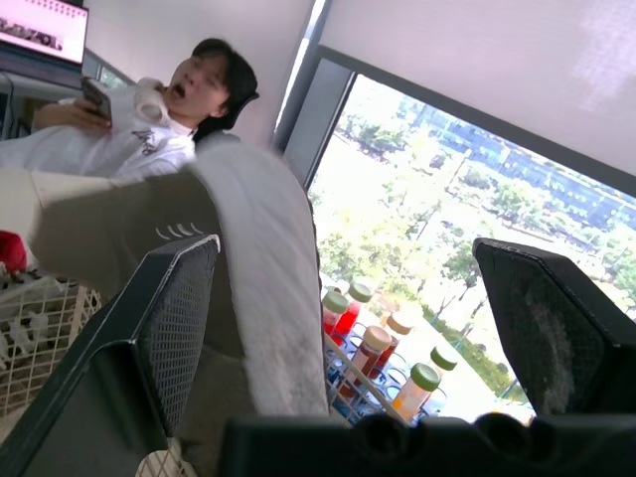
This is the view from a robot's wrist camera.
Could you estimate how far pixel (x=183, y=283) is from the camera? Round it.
The depth is 8 centimeters.
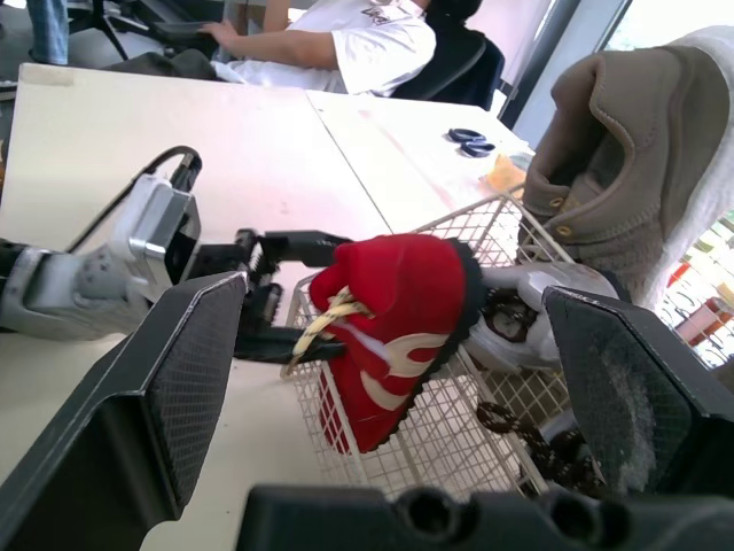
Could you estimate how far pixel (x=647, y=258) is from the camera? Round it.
The depth is 26 centimeters.
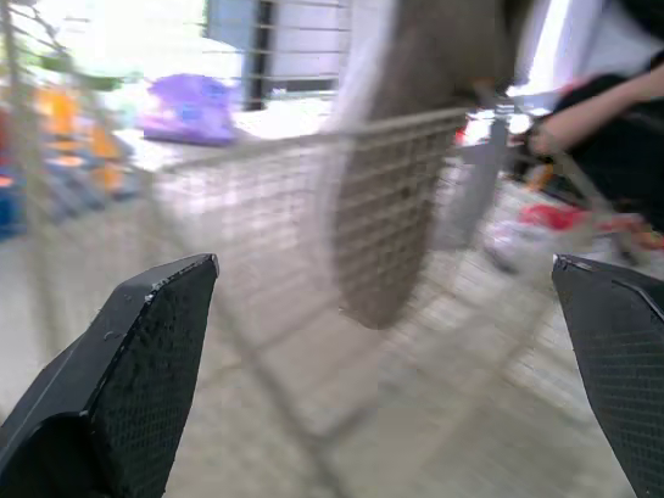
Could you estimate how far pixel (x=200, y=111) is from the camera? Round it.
The depth is 48 centimeters.
